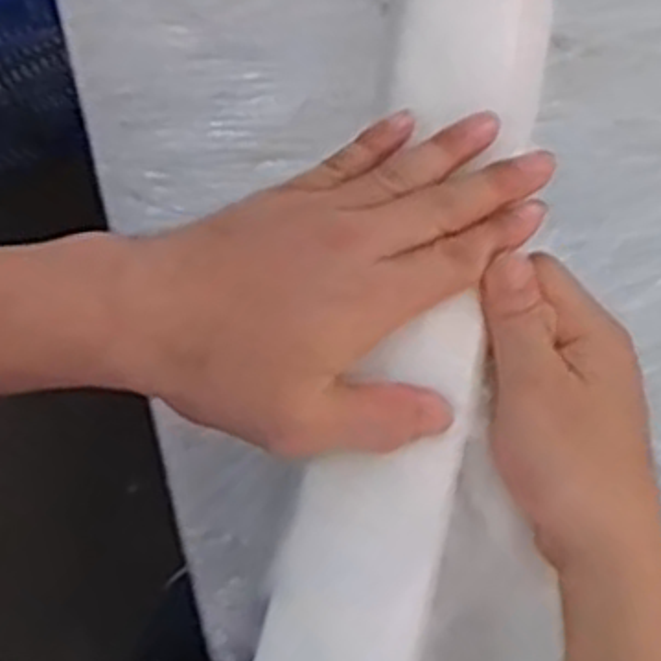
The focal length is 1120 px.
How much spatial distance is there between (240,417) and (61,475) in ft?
3.806

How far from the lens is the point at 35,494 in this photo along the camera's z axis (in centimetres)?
153.0

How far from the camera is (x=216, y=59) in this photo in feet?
3.536

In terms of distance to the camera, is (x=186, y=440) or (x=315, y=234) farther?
(x=186, y=440)

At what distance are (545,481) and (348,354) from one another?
0.092m

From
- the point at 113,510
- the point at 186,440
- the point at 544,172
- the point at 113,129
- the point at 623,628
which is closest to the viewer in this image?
the point at 623,628

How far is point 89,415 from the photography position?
1.542 m

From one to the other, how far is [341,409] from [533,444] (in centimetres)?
7.8

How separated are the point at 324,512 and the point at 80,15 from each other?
799 millimetres

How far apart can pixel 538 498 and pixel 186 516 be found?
0.508 metres

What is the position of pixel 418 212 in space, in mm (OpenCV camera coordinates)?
(37, -49, 466)

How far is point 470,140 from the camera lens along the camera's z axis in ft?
1.582

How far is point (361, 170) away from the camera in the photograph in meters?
0.481

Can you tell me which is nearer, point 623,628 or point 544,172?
point 623,628

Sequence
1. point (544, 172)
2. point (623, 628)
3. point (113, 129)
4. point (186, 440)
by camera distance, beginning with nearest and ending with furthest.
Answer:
point (623, 628)
point (544, 172)
point (186, 440)
point (113, 129)

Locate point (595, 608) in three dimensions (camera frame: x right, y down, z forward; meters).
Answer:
(0.103, 0.107, 0.435)

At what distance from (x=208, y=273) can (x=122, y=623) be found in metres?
1.150

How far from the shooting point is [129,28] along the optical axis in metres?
1.095

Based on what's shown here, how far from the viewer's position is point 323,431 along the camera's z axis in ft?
1.404

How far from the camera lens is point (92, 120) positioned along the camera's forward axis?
105.5 centimetres

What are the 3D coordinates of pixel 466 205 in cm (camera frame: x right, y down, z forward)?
(5.8, -5.3, 47.2)

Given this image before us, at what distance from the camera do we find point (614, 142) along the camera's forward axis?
98.3 cm
